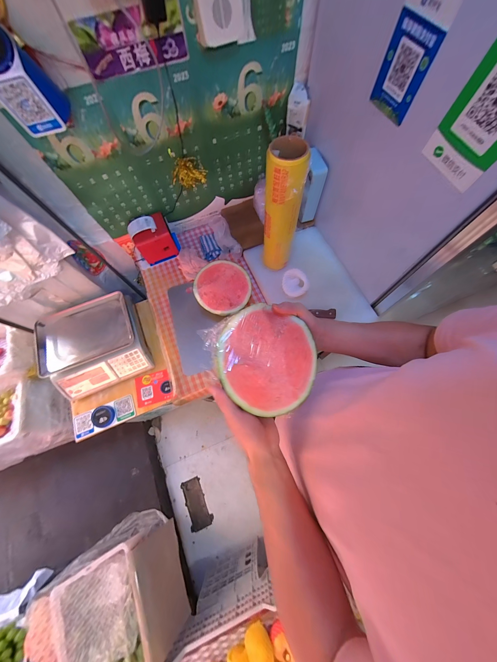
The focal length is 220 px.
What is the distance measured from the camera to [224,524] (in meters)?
1.248

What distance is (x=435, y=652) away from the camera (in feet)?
0.436

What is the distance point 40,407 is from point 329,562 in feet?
4.415

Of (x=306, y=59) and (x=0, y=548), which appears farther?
(x=0, y=548)

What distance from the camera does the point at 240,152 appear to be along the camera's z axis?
0.757 meters

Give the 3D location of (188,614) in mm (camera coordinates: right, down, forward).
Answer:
(-243, 1144, 884)

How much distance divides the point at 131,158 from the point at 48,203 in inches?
11.25

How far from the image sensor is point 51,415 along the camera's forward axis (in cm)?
108.2

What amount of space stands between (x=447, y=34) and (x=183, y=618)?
1.749 m

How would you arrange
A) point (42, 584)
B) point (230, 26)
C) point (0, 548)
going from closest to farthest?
point (230, 26) → point (42, 584) → point (0, 548)

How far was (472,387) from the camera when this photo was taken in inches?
8.15

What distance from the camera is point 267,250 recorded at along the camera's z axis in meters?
0.724

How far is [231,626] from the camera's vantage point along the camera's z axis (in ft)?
2.578

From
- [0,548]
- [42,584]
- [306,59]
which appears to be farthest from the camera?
[0,548]

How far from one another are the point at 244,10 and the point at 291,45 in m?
0.146

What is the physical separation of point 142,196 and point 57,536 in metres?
1.816

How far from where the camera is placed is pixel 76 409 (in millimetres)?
841

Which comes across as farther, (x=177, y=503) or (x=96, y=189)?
(x=177, y=503)

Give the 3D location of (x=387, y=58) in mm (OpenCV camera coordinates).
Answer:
(260, -509, 410)

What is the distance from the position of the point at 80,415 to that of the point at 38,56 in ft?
3.220

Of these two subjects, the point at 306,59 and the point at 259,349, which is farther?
the point at 306,59

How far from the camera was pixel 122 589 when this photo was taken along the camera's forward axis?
2.444 ft

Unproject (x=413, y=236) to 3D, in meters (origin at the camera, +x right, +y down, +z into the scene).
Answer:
(0.429, -0.247, 0.573)
